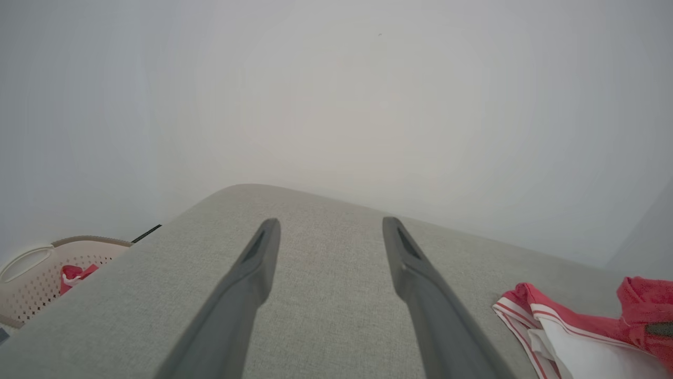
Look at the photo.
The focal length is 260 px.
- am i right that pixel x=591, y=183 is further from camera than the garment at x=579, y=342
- yes
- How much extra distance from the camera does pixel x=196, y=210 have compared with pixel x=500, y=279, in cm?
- approx. 6.9 centimeters
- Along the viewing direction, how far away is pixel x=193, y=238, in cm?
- approx. 35.7 centimeters
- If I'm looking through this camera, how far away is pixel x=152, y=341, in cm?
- approx. 22.8 centimeters
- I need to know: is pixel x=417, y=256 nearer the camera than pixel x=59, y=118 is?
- yes
